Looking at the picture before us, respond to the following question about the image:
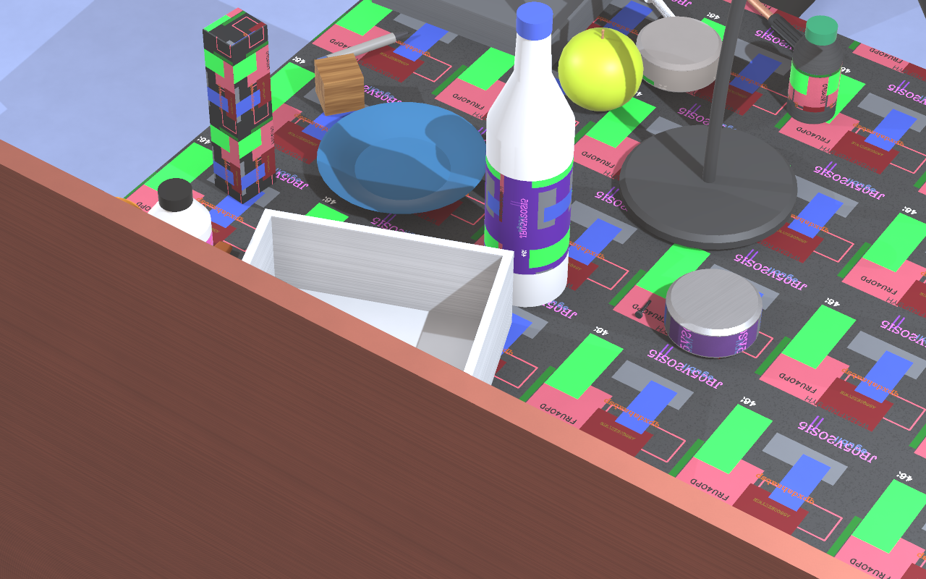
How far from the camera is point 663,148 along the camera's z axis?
2.359 metres

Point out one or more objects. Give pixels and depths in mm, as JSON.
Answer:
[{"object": "bottle", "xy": [531, 166], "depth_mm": 2111}, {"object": "plate", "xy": [402, 158], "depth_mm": 2367}]

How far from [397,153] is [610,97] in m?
0.212

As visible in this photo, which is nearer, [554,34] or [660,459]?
[660,459]

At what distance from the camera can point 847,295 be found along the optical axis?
88.23 inches

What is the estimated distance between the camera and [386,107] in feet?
7.872

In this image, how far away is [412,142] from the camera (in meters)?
2.384

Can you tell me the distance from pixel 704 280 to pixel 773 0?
1469 mm

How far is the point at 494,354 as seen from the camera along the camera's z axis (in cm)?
214.4

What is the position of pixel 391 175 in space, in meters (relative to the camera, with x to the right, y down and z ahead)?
(-0.067, -0.108, 2.348)

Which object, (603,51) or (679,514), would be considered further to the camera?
(603,51)

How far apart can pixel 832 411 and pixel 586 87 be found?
1.420ft

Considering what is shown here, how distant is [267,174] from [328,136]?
0.254 ft

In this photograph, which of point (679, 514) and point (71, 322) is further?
point (71, 322)

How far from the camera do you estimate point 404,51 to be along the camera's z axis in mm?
2490

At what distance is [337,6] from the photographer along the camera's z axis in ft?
12.235

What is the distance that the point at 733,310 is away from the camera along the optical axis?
217.6 centimetres

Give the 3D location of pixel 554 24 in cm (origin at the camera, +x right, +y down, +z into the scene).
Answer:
(9.3, -26.9, 252.0)
